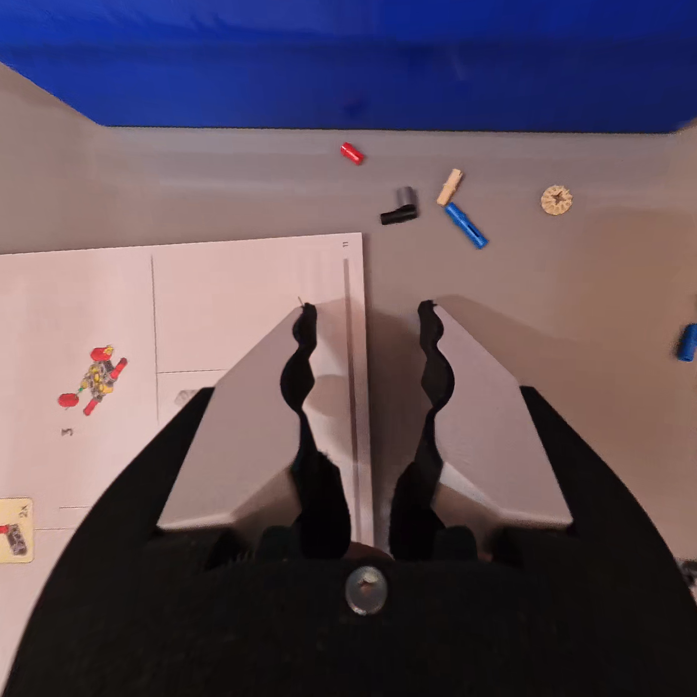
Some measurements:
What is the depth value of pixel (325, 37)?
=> ~10.9 cm
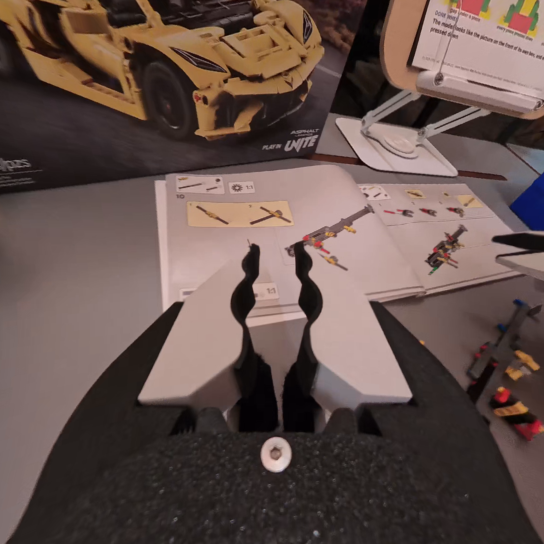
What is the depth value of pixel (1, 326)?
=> ~17.8 cm
